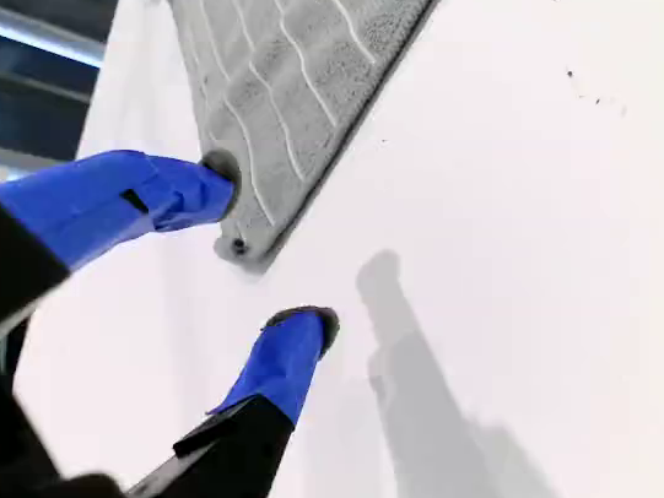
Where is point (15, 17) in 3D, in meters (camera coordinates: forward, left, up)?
(1.614, 0.888, 0.649)

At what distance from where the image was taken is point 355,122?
6.85 inches

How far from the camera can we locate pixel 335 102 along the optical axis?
0.594 feet

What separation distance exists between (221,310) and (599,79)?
0.179 meters

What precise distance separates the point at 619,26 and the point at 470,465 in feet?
0.299

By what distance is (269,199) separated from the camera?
8.39 inches

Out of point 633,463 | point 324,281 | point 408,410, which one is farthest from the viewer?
point 324,281

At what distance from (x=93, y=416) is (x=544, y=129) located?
381mm

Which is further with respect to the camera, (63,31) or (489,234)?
(63,31)

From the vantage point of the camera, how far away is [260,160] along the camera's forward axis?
227mm

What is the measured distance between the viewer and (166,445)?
272 mm

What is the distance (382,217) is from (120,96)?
1.371ft

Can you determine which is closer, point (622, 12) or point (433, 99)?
point (622, 12)

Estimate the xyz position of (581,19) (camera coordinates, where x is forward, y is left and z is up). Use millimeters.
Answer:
(108, -49, 45)

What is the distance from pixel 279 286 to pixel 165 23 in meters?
0.282

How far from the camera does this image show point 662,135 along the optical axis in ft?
0.301

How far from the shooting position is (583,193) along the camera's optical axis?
0.336ft

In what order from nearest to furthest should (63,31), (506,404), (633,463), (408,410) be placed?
1. (633,463)
2. (506,404)
3. (408,410)
4. (63,31)

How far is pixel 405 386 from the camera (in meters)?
0.135

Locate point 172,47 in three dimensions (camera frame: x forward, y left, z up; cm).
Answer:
(37.8, 10.6, 13.4)

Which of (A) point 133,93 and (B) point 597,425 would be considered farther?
(A) point 133,93

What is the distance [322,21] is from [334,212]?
7.3cm

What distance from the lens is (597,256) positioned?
0.098 m
